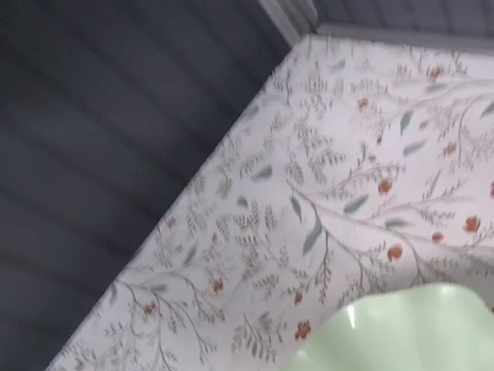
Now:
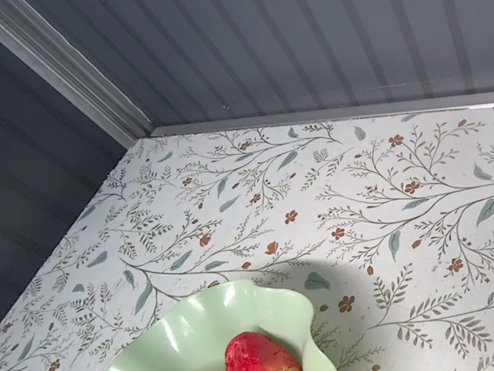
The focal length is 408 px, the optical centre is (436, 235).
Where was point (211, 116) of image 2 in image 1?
[390, 22]
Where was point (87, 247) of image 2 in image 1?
[251, 154]
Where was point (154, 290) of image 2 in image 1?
[325, 233]
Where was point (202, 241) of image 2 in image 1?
[380, 187]
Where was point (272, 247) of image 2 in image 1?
[473, 223]
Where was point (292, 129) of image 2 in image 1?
out of view
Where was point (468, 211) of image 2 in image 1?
out of view
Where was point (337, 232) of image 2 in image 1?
out of view
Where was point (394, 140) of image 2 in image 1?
out of view
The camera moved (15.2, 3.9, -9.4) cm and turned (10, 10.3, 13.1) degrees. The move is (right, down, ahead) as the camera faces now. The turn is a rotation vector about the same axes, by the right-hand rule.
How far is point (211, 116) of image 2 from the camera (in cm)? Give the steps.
Match in image 1: (390, 22)
Lens distortion: small, but non-square pixels can throw off triangulation
Depth by eye ~ 66.5 cm
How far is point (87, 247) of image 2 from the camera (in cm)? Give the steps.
Match in image 1: (251, 154)
Lens distortion: small, but non-square pixels can throw off triangulation
Depth by eye ~ 55.4 cm
